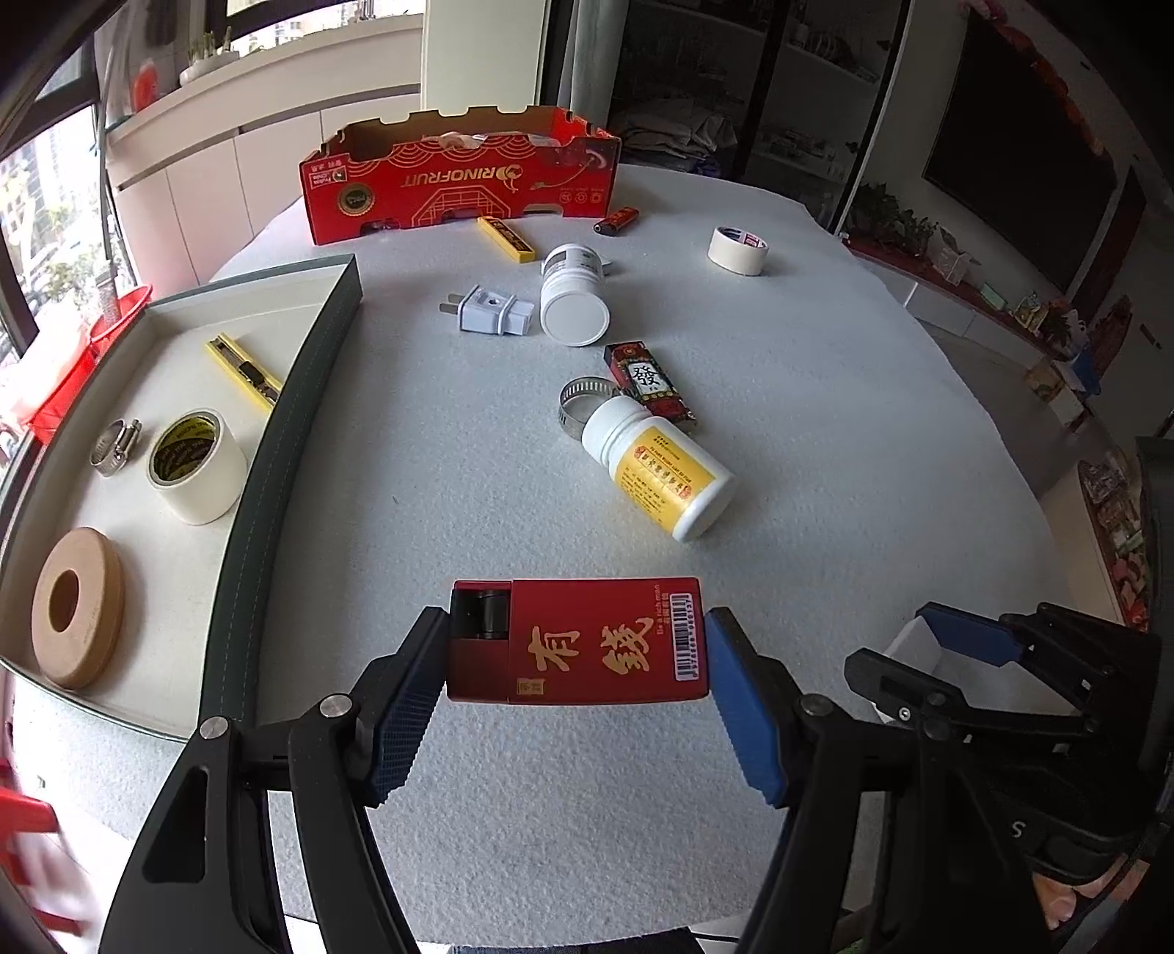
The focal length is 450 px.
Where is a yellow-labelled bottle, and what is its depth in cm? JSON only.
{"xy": [674, 481], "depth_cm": 16.6}
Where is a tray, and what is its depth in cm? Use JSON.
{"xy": [287, 326], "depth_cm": 24.4}
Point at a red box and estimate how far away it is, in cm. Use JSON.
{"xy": [405, 173], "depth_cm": 29.4}
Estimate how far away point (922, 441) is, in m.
0.257
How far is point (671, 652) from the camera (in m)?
0.109
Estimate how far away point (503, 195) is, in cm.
34.3
